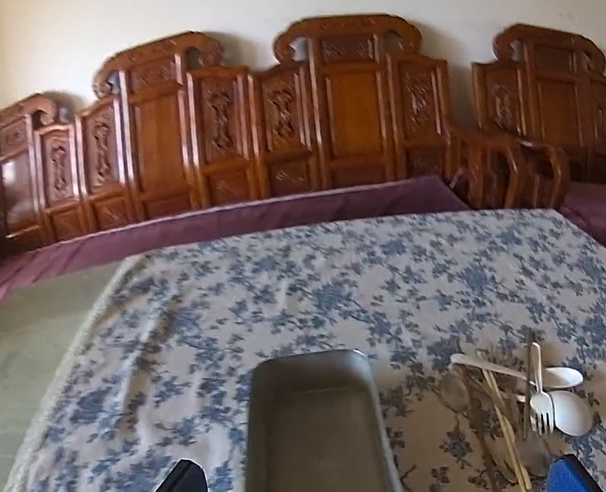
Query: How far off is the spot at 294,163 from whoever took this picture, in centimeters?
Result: 149 cm.
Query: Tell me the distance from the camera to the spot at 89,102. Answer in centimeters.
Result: 150 cm.
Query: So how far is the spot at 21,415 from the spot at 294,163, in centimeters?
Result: 120 cm.
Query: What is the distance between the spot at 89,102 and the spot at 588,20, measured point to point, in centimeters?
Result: 204 cm.
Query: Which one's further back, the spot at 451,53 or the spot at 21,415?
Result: The spot at 451,53.
